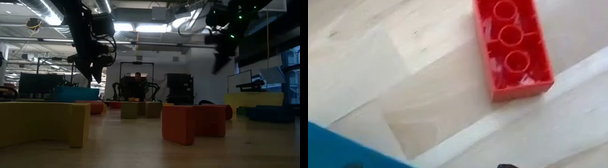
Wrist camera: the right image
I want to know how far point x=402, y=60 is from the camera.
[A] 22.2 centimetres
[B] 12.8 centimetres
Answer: A
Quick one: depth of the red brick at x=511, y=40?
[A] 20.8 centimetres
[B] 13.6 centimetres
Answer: A
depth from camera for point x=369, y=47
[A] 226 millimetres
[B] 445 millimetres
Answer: A
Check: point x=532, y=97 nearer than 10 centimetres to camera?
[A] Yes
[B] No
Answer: B
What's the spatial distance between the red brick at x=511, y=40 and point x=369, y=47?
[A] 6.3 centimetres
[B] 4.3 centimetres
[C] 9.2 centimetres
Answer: C
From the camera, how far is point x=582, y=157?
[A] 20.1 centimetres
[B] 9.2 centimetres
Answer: A
